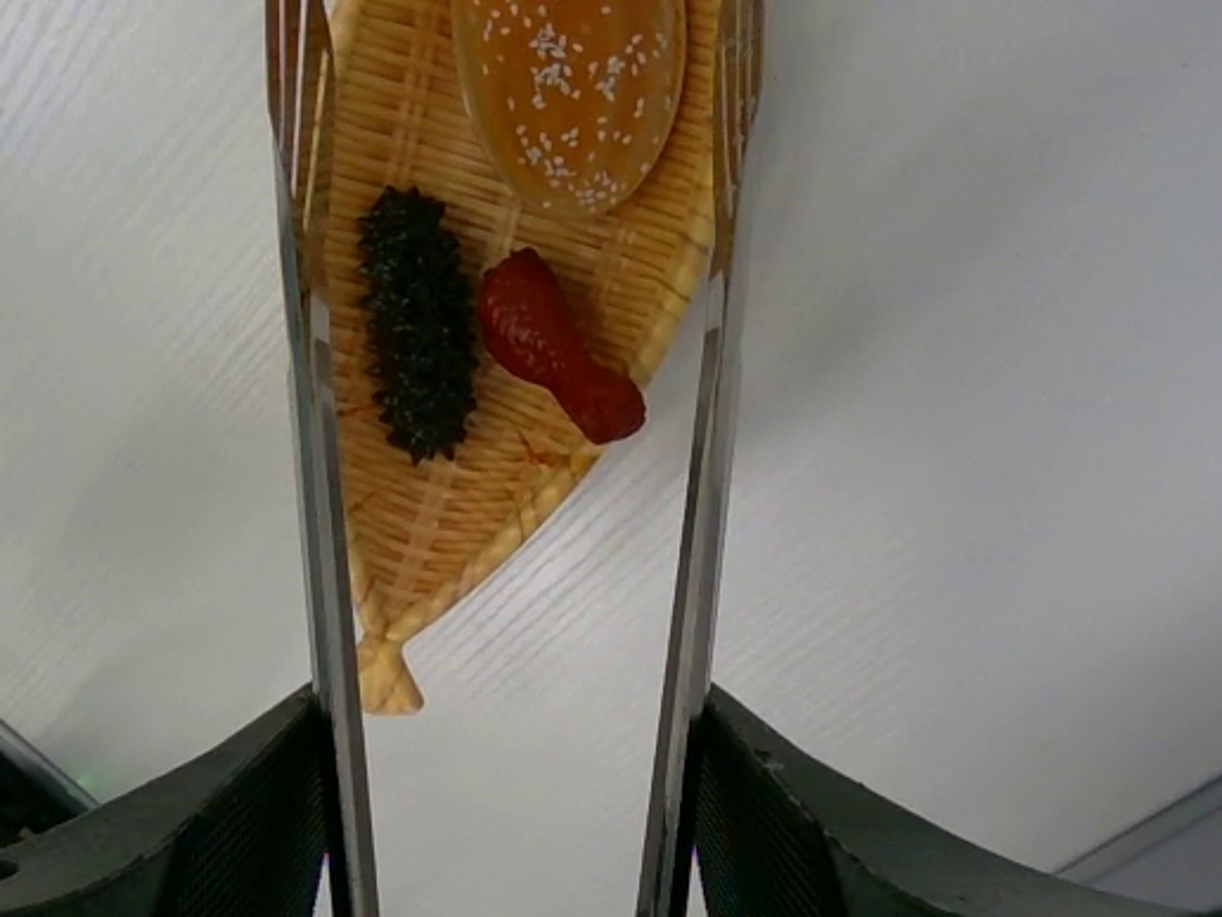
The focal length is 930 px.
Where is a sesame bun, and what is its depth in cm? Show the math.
Pixel: (571, 84)
Endpoints: (467, 108), (678, 108)
Apparent span = 678 - 467 = 211 px
Actual span ≈ 5.1 cm
Distance = focal length · actual span / apparent span = 930 · 5.1 / 211 = 22.5 cm
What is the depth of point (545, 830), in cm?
33.6
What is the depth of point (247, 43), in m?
0.26
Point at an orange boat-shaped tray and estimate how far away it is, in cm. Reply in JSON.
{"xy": [479, 512], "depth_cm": 26.6}
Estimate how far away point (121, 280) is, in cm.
28.4
